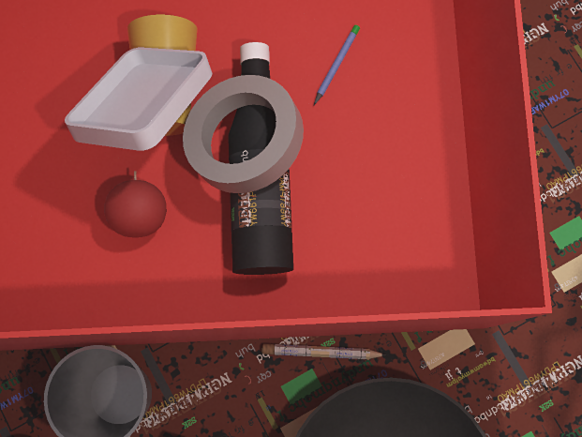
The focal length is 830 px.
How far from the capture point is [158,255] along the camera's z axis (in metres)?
0.843

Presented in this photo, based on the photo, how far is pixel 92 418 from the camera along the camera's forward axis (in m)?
0.795

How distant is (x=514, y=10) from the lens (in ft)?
2.164

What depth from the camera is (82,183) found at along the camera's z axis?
0.858 m

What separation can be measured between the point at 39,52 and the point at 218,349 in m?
0.371

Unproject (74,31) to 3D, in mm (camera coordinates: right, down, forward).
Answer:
(-233, -201, 888)

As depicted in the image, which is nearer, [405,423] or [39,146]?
[405,423]

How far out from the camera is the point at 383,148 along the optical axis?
862 mm

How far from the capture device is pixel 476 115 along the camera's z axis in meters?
0.808

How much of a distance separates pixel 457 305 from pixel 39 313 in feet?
1.383

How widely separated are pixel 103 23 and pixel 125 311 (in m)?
0.311

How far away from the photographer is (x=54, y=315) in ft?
2.732

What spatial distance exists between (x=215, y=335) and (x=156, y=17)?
0.322 m

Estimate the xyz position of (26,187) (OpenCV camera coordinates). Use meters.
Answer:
(-0.274, -0.033, 0.857)

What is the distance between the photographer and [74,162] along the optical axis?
2.827ft

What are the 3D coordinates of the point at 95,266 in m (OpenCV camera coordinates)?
(-0.200, 0.049, 0.842)

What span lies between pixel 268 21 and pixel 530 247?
39.9 centimetres

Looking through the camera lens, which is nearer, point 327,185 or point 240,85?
point 240,85

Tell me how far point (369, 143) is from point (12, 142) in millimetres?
374

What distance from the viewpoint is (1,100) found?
87.5 centimetres
